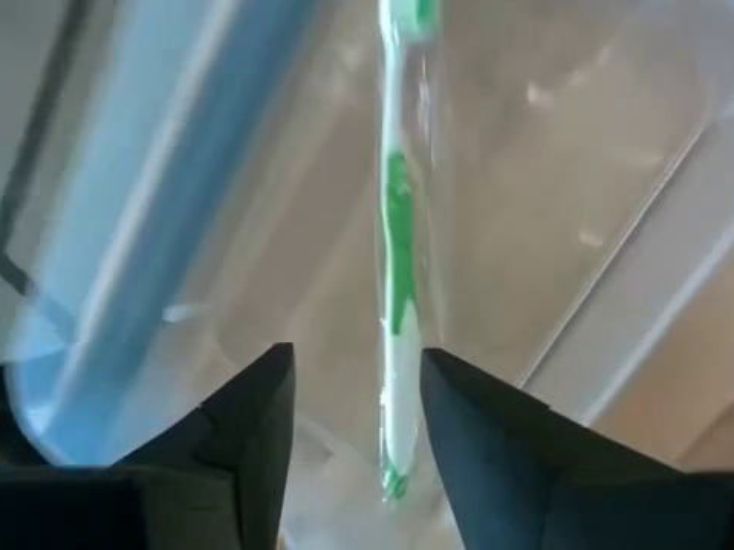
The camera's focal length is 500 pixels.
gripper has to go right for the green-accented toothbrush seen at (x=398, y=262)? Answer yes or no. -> yes
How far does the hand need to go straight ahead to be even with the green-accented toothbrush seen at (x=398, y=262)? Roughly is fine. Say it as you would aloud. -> seventy-six millimetres
